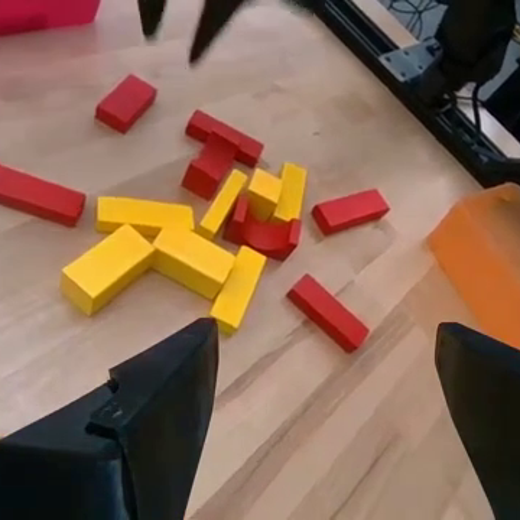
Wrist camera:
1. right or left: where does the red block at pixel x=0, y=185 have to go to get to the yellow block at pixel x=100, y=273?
right
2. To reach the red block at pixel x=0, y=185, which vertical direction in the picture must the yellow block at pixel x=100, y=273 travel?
up
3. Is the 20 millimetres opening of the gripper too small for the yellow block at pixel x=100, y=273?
yep
